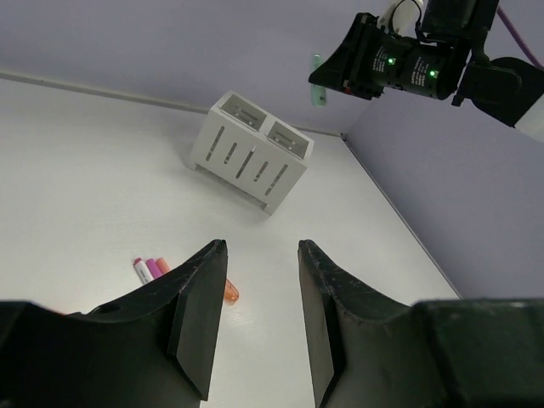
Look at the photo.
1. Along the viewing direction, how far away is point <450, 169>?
Looks like 85.5 centimetres.
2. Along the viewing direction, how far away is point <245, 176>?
Looks like 60.6 centimetres.
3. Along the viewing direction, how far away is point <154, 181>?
Looks like 55.2 centimetres.
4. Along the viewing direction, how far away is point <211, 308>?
Looks like 11.3 centimetres.
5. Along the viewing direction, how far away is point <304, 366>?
Looks like 46.4 centimetres.
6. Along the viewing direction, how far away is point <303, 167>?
Looks like 56.9 centimetres.
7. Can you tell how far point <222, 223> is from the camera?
Its depth is about 56.6 centimetres.
